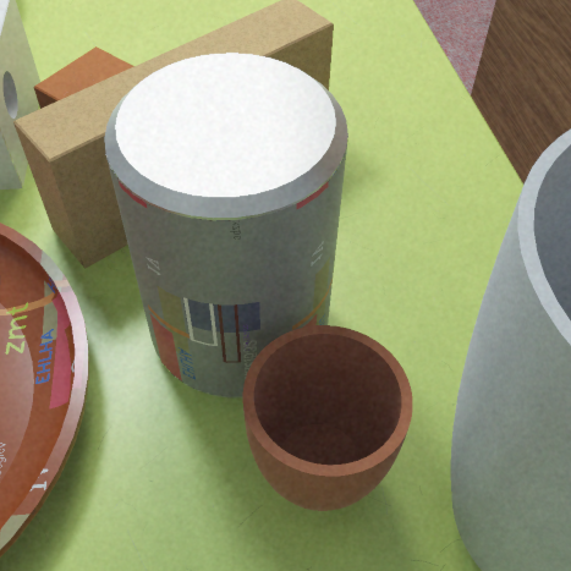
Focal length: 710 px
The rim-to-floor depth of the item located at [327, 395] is 5cm.
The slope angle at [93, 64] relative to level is 0°.
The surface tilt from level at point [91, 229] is 90°.
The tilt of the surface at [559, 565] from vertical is 5°.
